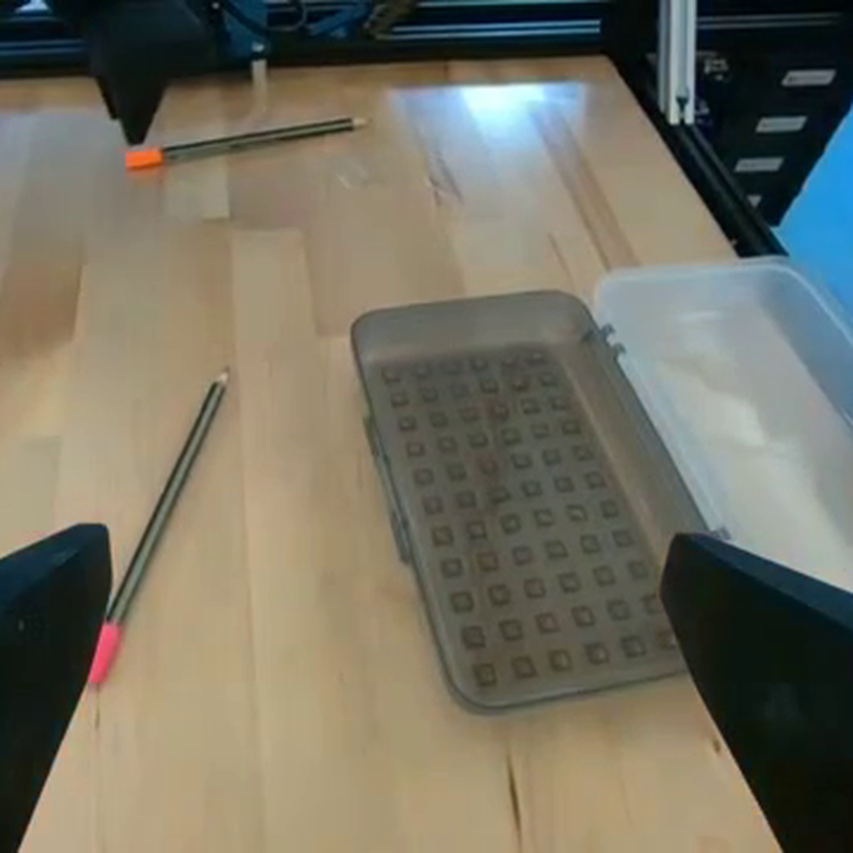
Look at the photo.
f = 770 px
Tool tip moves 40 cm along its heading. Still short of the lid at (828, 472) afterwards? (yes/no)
No
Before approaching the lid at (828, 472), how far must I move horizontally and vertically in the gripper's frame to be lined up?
Right: 25.3 cm / down: 9.9 cm
